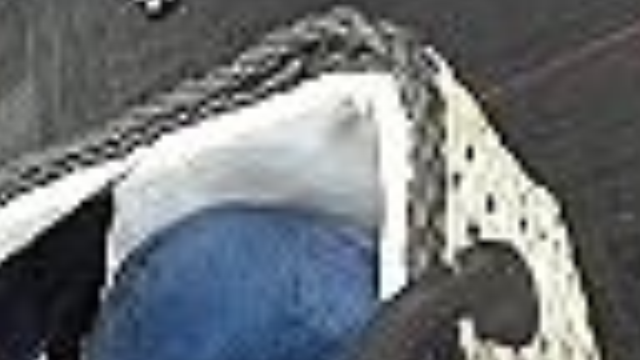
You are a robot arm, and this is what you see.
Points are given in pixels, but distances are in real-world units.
how far between the spot at (603, 163) and the spot at (63, 23) 132.7 centimetres.
how far between the spot at (503, 76) and the spot at (556, 176) 16.4 centimetres.
how far between the spot at (570, 170) and the spot at (70, 130) 112.5 centimetres.
